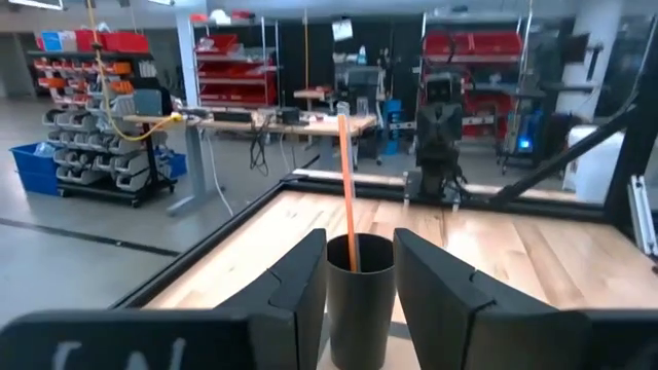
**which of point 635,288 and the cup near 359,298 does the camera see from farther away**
point 635,288

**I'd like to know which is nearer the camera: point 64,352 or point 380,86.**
point 64,352

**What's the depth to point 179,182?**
roughly 3.42 m

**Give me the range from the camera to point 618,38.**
roughly 3.40 m

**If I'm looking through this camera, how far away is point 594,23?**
roughly 3.58 m

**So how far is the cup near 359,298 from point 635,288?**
roughly 0.46 m

